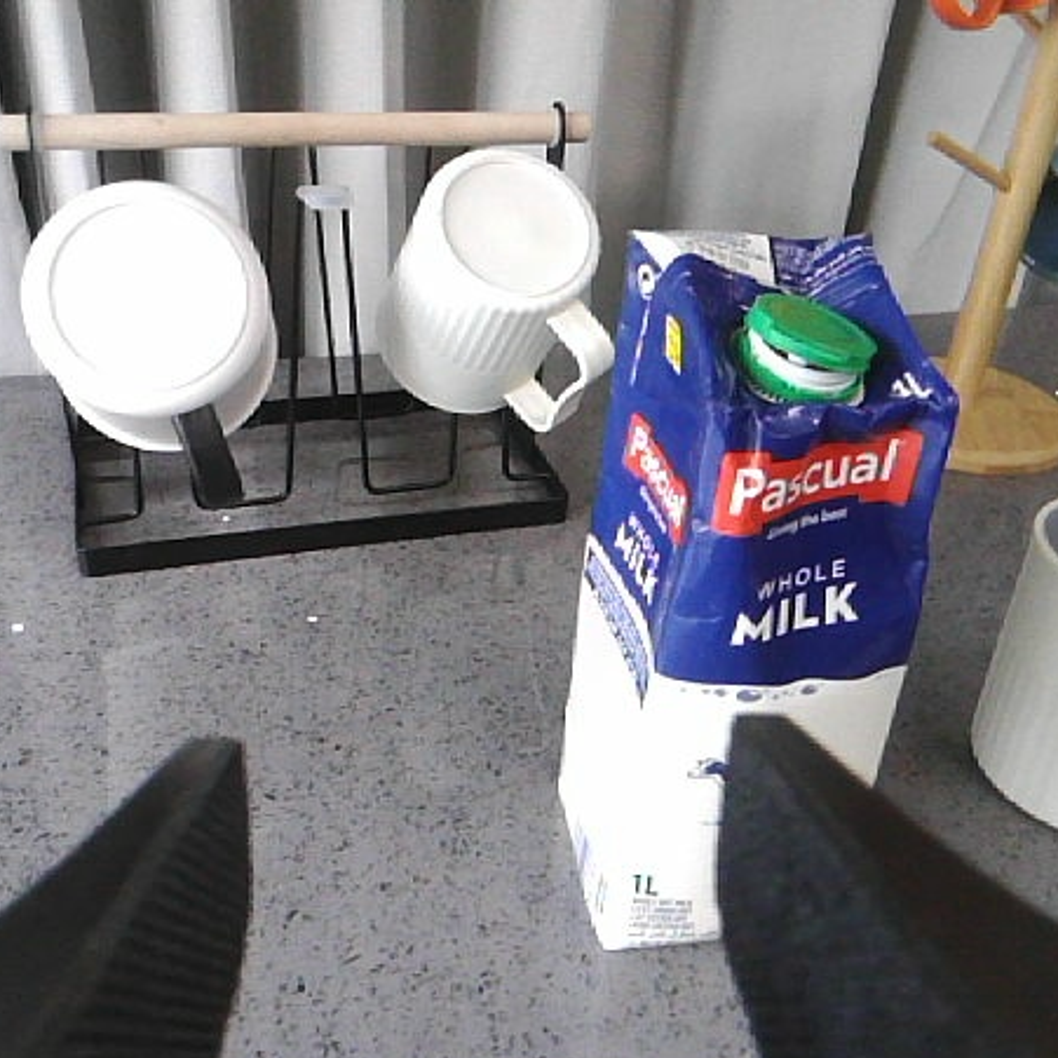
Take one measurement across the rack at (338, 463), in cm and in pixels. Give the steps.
True span ≈ 18.6 cm
Edges: (293, 114), (301, 550)
Span in pixels = √((301 - 293)² + (550 - 114)²) = 436 px
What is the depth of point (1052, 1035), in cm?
6.2
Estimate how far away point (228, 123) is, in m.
0.477
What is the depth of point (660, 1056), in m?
0.324
